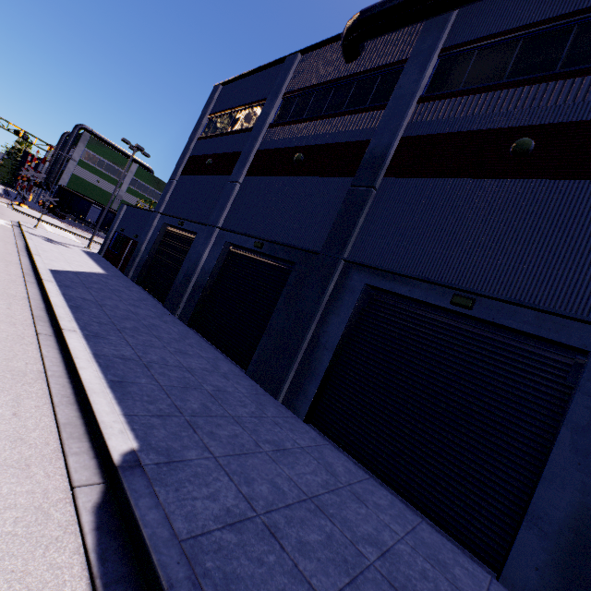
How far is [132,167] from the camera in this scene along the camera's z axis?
2165 inches

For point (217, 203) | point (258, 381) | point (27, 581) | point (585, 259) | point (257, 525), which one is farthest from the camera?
point (217, 203)

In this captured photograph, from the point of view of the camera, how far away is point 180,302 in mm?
14680

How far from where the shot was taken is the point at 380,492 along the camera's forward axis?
6387mm

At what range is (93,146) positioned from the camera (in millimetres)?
50500

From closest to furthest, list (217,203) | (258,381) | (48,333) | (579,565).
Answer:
(579,565) < (48,333) < (258,381) < (217,203)

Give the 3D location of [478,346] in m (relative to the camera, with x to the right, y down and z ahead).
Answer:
(4.24, 1.18, 6.83)

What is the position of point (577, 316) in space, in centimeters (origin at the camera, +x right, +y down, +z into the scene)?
(525, 39, 550)

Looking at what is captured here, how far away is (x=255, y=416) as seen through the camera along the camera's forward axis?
24.2ft

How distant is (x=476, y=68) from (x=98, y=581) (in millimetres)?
13438

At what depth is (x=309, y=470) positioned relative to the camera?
19.6ft

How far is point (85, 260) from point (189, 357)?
14.5 metres

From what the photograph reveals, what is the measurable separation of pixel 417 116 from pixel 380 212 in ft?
11.3

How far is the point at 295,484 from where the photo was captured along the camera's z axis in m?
5.28

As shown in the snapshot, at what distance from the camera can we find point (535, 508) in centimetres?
526

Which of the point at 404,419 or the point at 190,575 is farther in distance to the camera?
the point at 404,419

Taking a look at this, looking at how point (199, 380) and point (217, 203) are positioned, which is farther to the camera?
point (217, 203)

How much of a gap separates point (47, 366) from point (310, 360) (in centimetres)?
633

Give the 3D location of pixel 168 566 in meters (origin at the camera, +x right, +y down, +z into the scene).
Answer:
(-1.25, 2.67, 2.92)

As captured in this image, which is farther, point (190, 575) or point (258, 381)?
point (258, 381)

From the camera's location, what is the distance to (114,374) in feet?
20.5

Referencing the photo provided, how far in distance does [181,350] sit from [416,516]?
7818mm

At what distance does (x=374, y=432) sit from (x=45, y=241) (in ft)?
75.8
